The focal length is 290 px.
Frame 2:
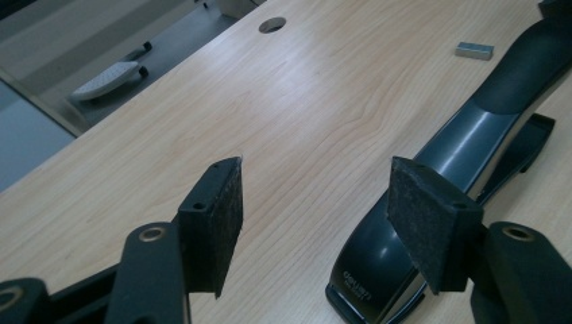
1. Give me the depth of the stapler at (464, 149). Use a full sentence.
The range from the camera to the stapler at (464, 149) is 16.3 centimeters.
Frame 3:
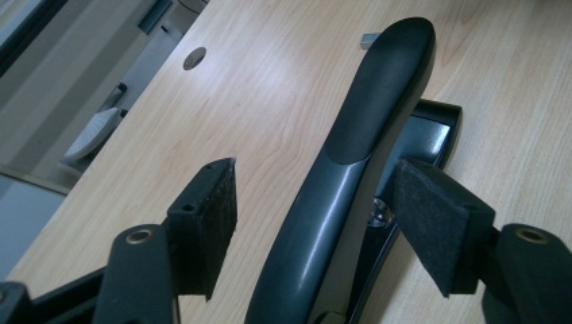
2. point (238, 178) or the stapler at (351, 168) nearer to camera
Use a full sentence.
Of the two, point (238, 178) and the stapler at (351, 168), the one nearest the camera is the stapler at (351, 168).
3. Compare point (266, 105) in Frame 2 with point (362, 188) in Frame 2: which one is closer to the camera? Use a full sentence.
Point (266, 105) in Frame 2 and point (362, 188) in Frame 2 differ in depth, and the closer of them is point (362, 188) in Frame 2.
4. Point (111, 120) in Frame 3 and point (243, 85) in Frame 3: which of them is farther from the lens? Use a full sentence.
From the camera's viewpoint, the farther of point (111, 120) in Frame 3 and point (243, 85) in Frame 3 is point (111, 120) in Frame 3.
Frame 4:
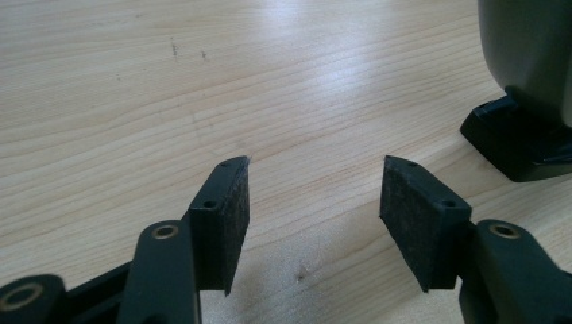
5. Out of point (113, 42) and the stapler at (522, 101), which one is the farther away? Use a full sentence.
Of point (113, 42) and the stapler at (522, 101), the camera is farther from point (113, 42).
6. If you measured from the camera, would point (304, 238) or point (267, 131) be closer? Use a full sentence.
Between point (304, 238) and point (267, 131), the one that comes first in depth is point (304, 238).
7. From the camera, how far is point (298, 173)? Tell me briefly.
The camera sees point (298, 173) at a depth of 15.7 centimeters.
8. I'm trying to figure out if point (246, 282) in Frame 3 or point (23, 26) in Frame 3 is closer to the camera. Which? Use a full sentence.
In the comparison between point (246, 282) in Frame 3 and point (23, 26) in Frame 3, the closer to the camera is point (246, 282) in Frame 3.
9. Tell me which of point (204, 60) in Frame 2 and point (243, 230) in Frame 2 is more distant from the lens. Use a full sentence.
Of the two, point (204, 60) in Frame 2 and point (243, 230) in Frame 2, the farther is point (204, 60) in Frame 2.
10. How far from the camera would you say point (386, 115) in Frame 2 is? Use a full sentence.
From where the picture was taken, point (386, 115) in Frame 2 is about 31.0 centimeters away.
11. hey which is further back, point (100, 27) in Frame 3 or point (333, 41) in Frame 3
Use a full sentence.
Of point (100, 27) in Frame 3 and point (333, 41) in Frame 3, the one farther from the camera is point (100, 27) in Frame 3.
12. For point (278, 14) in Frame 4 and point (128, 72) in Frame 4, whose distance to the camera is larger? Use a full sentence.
Depth comparison of point (278, 14) in Frame 4 and point (128, 72) in Frame 4: the farther is point (278, 14) in Frame 4.
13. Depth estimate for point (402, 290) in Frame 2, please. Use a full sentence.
From the lens, point (402, 290) in Frame 2 is about 16.0 centimeters away.
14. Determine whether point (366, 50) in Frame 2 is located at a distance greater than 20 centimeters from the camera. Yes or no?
yes
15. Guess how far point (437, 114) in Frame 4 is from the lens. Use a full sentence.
The z-distance from the camera to point (437, 114) in Frame 4 is 18.6 centimeters.
